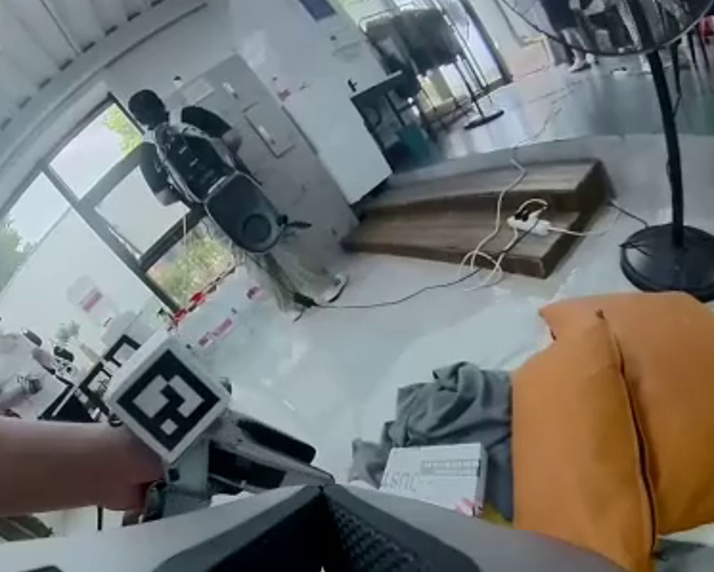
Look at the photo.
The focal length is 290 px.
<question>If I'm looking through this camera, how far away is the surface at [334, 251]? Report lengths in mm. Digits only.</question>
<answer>2597</answer>
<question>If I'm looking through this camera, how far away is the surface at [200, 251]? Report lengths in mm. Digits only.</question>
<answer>2702</answer>
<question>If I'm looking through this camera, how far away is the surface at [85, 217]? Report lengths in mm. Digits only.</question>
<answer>2145</answer>
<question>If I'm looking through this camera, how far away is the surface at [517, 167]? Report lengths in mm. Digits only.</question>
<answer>1510</answer>
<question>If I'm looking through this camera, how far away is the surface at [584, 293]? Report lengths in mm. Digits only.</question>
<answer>898</answer>
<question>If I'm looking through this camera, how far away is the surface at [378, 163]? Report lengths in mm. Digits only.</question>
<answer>2591</answer>
